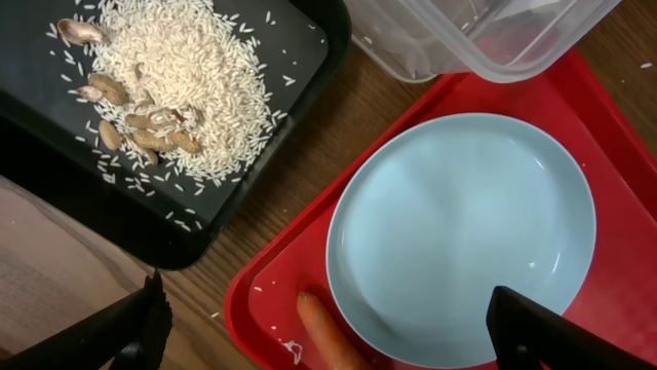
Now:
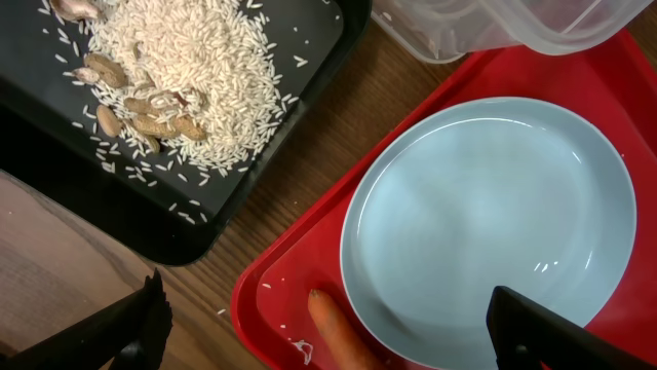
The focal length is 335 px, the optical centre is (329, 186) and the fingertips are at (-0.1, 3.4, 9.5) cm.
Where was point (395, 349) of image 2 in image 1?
[381, 348]
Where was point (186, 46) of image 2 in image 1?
[183, 67]
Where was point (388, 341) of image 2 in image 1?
[373, 341]
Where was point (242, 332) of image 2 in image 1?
[235, 333]
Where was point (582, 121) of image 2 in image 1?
[544, 136]
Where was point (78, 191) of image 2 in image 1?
[81, 201]
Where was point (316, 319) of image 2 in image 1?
[305, 320]
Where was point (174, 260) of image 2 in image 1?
[170, 265]
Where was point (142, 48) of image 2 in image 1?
[142, 69]
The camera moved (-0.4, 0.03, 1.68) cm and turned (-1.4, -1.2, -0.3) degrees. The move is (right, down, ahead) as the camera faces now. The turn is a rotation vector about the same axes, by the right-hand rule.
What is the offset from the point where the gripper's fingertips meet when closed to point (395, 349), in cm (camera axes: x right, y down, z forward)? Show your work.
Same point in image 1: (381, 348)
Lens distortion: small, but there's too little parallax to triangulate reliably
Depth by eye ≈ 22.8 cm
Right of the camera ≈ 4.6 cm
Down from the camera ≈ 11.3 cm
Offset = (right, down, depth) − fingertips = (4.6, 11.3, 22.8) − (-0.1, 3.4, 9.5) = (4.7, 7.9, 13.3) cm
Between the fingers? no
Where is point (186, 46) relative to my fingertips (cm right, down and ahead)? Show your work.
Same point in image 1: (183, 67)
Lens distortion: small
Corrected for the turn = (183, 67) rotated by (1.4, 1.2, 0.3) degrees = (191, 58)
Disparity in y = 58 − 46 = 12 px
Pixels from centre = 58 − 186 = -128 px
Depth = (focal length × move down − pixels from centre × move ahead) / disparity = (335 × 0.03 − (-128) × 1.68) / 12 = (10.05 − (-215.04)) / 12 = 225.09 / 12 = 18.8 cm
Right of the camera = (x − centre x) × depth / focal length = (186 − 329) × 18.8 / 335 = -8.0 cm
Down from the camera = (y − centre y) × depth / focal length = (46 − 186) × 18.8 / 335 = -7.9 cm
Offset = (right, down, depth) − fingertips = (-8.0, -7.9, 18.8) − (-0.1, 3.4, 9.5) = (-7.9, -11.3, 9.3) cm
Between the fingers? no
